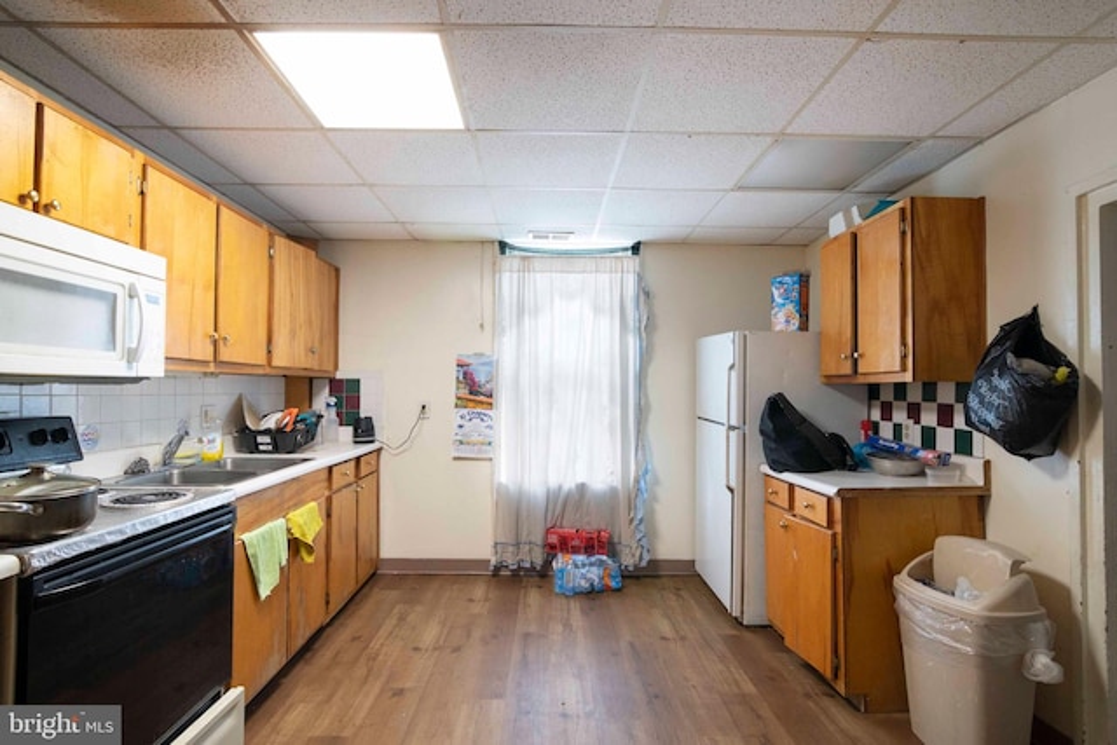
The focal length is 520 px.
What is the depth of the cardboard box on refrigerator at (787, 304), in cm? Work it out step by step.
Edges: (790, 272), (790, 331)
Physical size ≈ 33.8 cm
Size in pixels = 331 - 272 = 59 px
Depth = focal length · physical size / size in pixels = 520 · 33.8 / 59 = 297.9 cm
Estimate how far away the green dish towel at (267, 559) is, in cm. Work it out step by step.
Edges: (264, 524), (264, 600)
Physical size ≈ 29.8 cm
Size in pixels = 600 - 524 = 76 px
Depth = focal length · physical size / size in pixels = 520 · 29.8 / 76 = 203.9 cm
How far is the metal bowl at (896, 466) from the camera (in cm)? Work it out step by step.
Edges: (868, 462), (925, 468)
Physical size ≈ 25.1 cm
Size in pixels = √((925 - 868)² + (468 - 462)²) = 57 px
Depth = focal length · physical size / size in pixels = 520 · 25.1 / 57 = 229.0 cm
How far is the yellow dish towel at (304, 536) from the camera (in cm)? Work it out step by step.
Edges: (298, 507), (313, 561)
Physical size ≈ 25.5 cm
Size in pixels = √((313 - 298)² + (561 - 507)²) = 56 px
Depth = focal length · physical size / size in pixels = 520 · 25.5 / 56 = 236.8 cm
